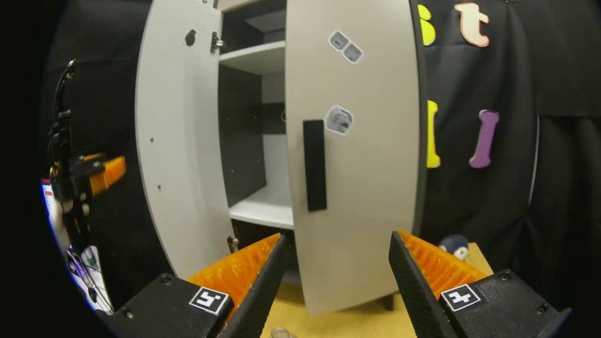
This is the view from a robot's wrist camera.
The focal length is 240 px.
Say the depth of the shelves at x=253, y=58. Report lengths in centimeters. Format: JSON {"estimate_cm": 55.5}
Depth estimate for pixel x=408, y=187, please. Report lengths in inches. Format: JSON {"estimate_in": 16.2}
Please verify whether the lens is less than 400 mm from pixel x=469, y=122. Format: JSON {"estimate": false}
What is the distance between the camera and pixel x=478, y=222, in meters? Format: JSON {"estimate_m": 0.946}
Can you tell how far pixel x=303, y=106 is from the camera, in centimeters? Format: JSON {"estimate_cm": 35.1}
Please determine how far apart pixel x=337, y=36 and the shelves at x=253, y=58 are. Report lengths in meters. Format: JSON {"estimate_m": 0.308}
